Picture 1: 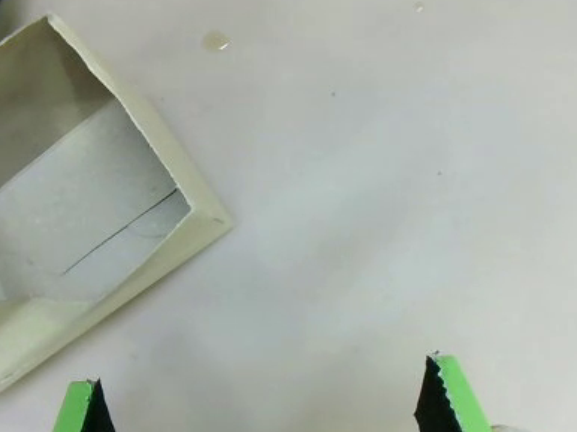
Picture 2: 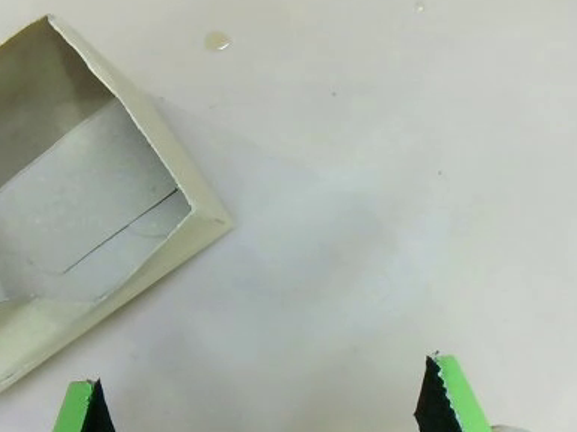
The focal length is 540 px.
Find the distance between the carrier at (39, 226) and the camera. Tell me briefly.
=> Close to 0.244 m.
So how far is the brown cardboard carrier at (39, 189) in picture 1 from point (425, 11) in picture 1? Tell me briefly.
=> Straight line: 0.209 m.
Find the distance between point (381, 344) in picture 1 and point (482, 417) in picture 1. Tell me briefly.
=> Around 0.123 m.
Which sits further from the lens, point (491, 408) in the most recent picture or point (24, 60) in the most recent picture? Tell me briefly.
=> Looks like point (491, 408) in the most recent picture.
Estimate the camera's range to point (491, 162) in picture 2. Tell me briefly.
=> Roughly 0.240 m.
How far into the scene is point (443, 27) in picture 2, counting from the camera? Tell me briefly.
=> About 0.248 m.
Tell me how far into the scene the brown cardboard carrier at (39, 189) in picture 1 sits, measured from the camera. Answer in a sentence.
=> Its depth is about 0.247 m.
